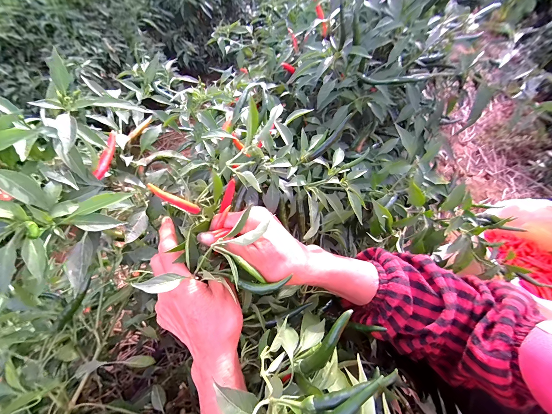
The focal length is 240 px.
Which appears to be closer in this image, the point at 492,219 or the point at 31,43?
the point at 492,219

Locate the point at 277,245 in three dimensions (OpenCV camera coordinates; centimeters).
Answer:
(0.2, 3.9, 24.2)

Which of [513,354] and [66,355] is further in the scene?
[66,355]

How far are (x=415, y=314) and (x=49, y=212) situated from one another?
376mm

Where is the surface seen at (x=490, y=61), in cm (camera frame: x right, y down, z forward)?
(43.4, -29.5, 48.3)

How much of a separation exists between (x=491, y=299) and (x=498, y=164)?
4.890ft

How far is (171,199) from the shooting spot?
233mm

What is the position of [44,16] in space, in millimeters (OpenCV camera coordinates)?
(-878, -724, 903)

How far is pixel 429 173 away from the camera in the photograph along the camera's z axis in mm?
361

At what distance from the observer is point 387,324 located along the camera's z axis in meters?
0.253

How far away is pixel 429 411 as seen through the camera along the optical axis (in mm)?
336

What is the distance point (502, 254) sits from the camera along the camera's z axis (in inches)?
26.95

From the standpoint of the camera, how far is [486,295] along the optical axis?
0.252 m

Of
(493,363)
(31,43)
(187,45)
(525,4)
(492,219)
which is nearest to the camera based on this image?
(493,363)

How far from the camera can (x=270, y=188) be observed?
0.305 m

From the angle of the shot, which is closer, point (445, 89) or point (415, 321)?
point (415, 321)

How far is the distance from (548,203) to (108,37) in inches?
68.71

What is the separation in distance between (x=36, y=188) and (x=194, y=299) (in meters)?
0.175

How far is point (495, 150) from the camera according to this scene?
1419 mm

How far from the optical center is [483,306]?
0.244m

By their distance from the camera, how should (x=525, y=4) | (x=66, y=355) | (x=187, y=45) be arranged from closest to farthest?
(x=66, y=355) < (x=525, y=4) < (x=187, y=45)

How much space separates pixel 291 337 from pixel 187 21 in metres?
1.728

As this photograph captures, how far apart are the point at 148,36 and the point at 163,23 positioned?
0.228 meters
